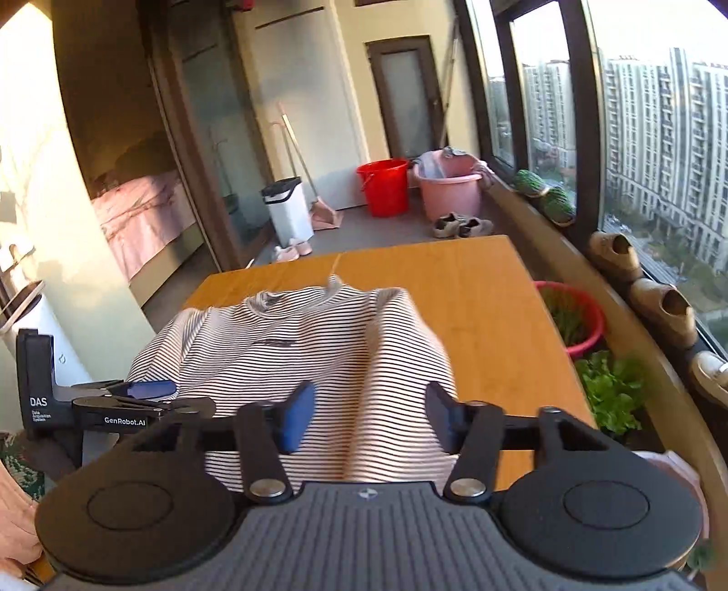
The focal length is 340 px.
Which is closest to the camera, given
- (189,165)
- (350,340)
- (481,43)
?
(350,340)

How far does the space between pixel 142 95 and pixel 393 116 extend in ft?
8.23

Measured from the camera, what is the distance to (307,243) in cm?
184.2

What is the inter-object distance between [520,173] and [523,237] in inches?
12.04

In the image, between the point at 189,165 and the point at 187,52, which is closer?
the point at 189,165

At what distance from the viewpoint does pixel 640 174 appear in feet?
2.23

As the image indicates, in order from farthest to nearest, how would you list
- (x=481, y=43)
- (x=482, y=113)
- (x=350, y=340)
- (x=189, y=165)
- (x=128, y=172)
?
(x=128, y=172)
(x=482, y=113)
(x=481, y=43)
(x=189, y=165)
(x=350, y=340)

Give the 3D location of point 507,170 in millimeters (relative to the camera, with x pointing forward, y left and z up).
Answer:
(1701, -789, 795)

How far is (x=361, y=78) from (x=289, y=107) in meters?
0.53

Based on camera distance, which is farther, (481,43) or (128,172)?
(128,172)

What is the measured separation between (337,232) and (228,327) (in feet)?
5.57

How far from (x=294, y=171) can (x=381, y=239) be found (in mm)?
792

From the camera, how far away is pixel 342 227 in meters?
2.09

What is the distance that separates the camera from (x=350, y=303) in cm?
36.9

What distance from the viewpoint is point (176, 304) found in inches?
65.50

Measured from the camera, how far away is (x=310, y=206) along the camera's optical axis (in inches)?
86.76

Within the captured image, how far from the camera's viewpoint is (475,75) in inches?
68.59

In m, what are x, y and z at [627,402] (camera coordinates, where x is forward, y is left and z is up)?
(0.596, -0.600, -0.216)

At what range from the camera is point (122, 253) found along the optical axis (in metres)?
1.44

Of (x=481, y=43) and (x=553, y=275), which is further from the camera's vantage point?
(x=481, y=43)

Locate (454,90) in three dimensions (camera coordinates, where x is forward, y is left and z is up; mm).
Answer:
(1858, -570, 1459)

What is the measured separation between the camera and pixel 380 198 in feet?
6.73

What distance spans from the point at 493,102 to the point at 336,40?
109.8cm
